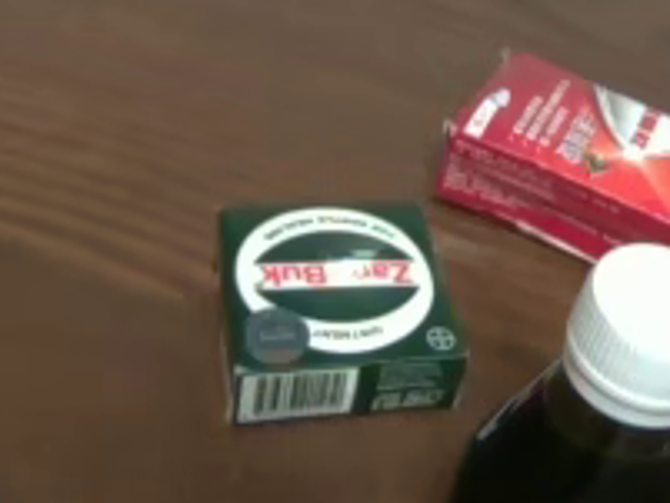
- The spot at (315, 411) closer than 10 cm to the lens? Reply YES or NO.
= NO
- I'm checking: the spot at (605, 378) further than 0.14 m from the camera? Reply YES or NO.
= YES
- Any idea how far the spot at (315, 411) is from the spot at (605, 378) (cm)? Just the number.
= 12.2
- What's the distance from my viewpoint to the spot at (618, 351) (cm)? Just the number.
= 19.0
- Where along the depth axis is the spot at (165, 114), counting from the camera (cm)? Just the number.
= 40.0
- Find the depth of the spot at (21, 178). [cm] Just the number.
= 36.4
